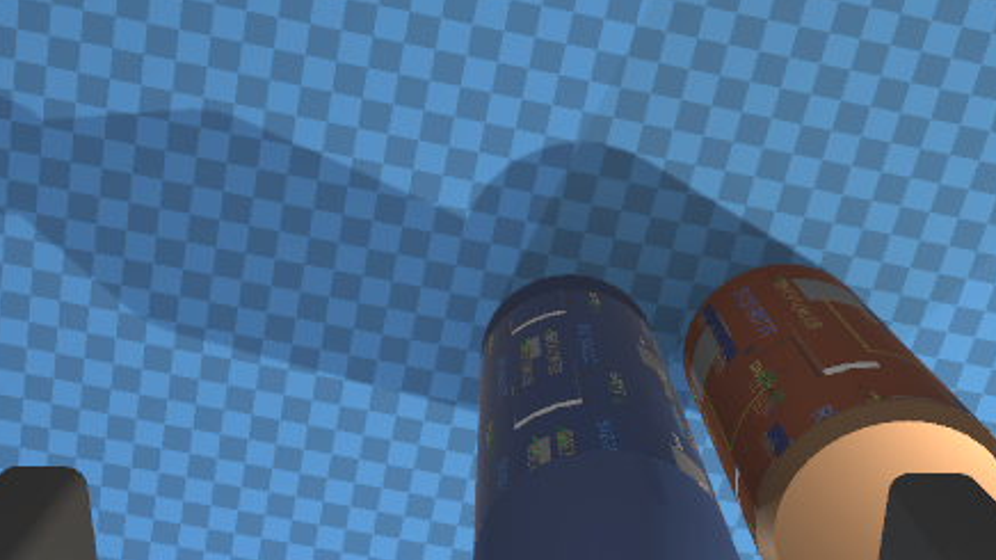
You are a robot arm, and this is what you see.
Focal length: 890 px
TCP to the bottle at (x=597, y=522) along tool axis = 4 inches
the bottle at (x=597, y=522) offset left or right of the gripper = 1 inch to the right
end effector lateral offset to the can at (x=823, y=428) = 4 inches to the right
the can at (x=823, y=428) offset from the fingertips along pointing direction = 5 inches
